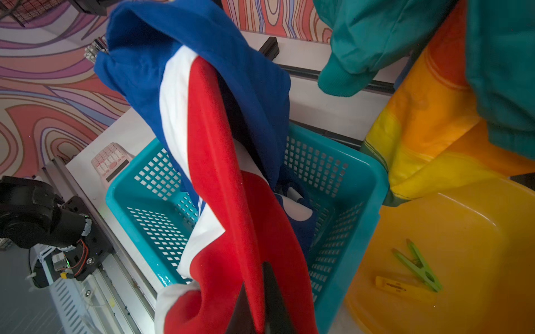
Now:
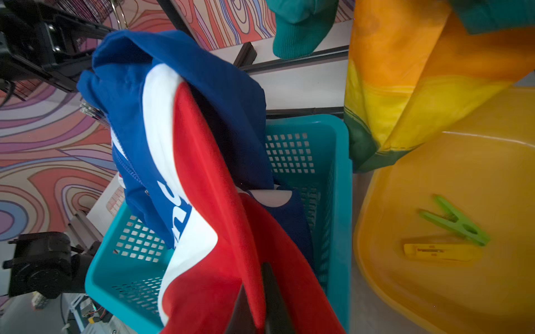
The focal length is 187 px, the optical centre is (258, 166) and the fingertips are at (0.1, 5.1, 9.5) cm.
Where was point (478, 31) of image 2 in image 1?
[497, 145]
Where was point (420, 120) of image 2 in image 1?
[427, 180]
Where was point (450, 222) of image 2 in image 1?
[416, 267]
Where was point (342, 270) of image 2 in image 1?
[337, 294]
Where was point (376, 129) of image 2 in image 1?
[392, 175]
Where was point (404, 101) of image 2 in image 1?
[422, 165]
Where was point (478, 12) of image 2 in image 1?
[505, 137]
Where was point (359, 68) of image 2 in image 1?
[401, 129]
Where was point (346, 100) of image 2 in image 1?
[369, 136]
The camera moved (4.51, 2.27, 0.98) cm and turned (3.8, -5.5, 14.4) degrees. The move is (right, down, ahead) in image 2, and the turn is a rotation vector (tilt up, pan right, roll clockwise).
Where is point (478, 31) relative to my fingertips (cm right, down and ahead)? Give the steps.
Same point in image 1: (497, 145)
Lens distortion: small, but non-square pixels can throw off triangulation
Depth by eye ≈ 10.1 cm
Right of the camera ≈ 11.9 cm
Down from the camera ≈ -6.8 cm
From the fingertips = (right, down, depth) - fingertips = (11.9, -6.8, 10.1) - (0.1, 5.1, 9.5) = (11.8, -11.9, 0.6) cm
Between the fingers? no
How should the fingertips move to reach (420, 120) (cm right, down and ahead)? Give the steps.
Same point in image 1: (427, 180)
Lens distortion: small
Without the rotation = (427, 180) rotated by (-3.8, 5.5, -14.4) degrees = (462, 145)
Parallax in x = 462 - 420 = 42 px
Pixels from centre = 462 - 258 = 204 px
Depth = (focal length × move right - pixels from centre × move ahead) / parallax = (187 × 4.51 - 204 × 0.98) / 42 = (843.37 - 199.92) / 42 = 643.45 / 42 = 15.3 cm
Right of the camera ≈ 13.3 cm
Down from the camera ≈ -3.6 cm
From the fingertips = (right, down, depth) - fingertips = (13.3, -3.6, 15.3) - (0.1, 5.1, 9.5) = (13.2, -8.7, 5.8) cm
Between the fingers? no
